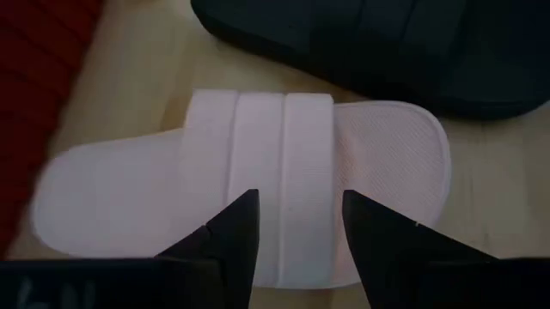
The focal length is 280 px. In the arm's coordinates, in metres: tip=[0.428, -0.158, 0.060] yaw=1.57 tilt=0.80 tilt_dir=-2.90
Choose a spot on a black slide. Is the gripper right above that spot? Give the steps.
Black slide: pixel (461, 63)
Where the gripper would land: (306, 211)
Gap right in the picture ≈ 0.082 m
Gap up in the picture ≈ 0.077 m
Picture right, in the arm's axes = (cos(yaw), sin(yaw)) = (cos(1.57), sin(1.57)) = (0.001, 1.000)
Picture up, in the arm's axes = (-sin(yaw), cos(yaw)) = (-1.000, 0.001)
Move = gap right × picture right + gap up × picture up = 0.082 × (0.001, 1.000) + 0.077 × (-1.000, 0.001) = (-0.077, 0.082) m
Goal = tip + move = (0.428, -0.158) + (-0.077, 0.082) = (0.351, -0.076) m
Length of the move = √((-0.077)² + 0.082²) = 0.112 m
Lined up (within 0.02 m)? 0.112 ≥ 0.02, so no
